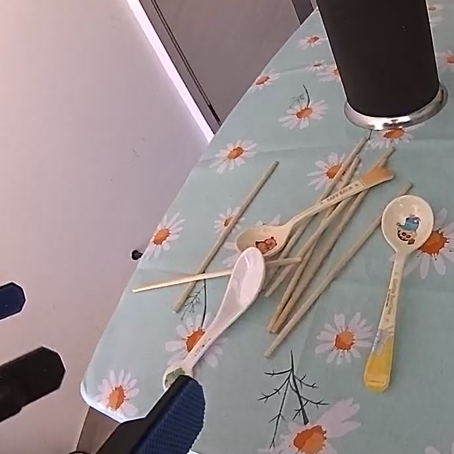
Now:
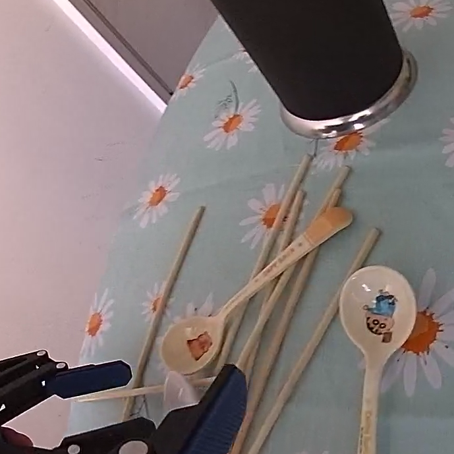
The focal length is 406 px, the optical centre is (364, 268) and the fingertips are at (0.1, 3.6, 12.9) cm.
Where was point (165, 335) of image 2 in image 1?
[236, 238]
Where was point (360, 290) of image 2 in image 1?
[398, 209]
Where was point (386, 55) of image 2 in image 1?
[431, 80]
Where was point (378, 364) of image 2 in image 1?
[404, 254]
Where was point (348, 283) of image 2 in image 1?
[390, 205]
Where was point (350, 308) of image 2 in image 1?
[389, 221]
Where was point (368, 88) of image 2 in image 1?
[415, 100]
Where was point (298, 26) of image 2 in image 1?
[378, 47]
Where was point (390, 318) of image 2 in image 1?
[414, 232]
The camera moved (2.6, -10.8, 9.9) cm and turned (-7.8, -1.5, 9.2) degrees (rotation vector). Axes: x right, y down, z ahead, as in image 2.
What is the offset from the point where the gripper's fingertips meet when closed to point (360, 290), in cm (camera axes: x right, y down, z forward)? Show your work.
Match in image 1: (398, 209)
Lens distortion: small
Corrected for the turn = (398, 209) rotated by (7.8, 1.5, -9.2) degrees = (395, 145)
Shift in y = 145 − 290 = -145 px
Pixels from centre = 145 − 268 = -123 px
Depth = (focal length × move down − pixels from centre × move ahead) ÷ shift = (406 × (-10.8) − (-123) × 9.9) ÷ (-145) = (-4384.8 − (-1217.7)) ÷ (-145) = -3167.1 ÷ (-145) = 21.8 cm
Right of the camera = (x − centre x) × depth ÷ focal length = (360 − 364) × 21.8 ÷ 406 = -0.2 cm
Down from the camera = (y − centre y) × depth ÷ focal length = (290 − 268) × 21.8 ÷ 406 = 1.2 cm
From the fingertips = (right, down, depth) − fingertips = (-0.2, 1.2, 21.8) − (0.1, 3.6, 12.9) = (-0.3, -2.4, 8.9) cm
If I closed now, would that point be between the fingertips? no
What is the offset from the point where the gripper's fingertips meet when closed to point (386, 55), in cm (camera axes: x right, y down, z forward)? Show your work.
Match in image 1: (431, 80)
Lens distortion: too large to triangulate
Depth ≈ 26.5 cm
Right of the camera ≈ 1.6 cm
Down from the camera ≈ -15.5 cm
From the fingertips = (right, down, depth) − fingertips = (1.6, -15.5, 26.5) − (0.1, 3.6, 12.9) = (1.5, -19.1, 13.6) cm
If I closed now, would that point be between the fingertips? no
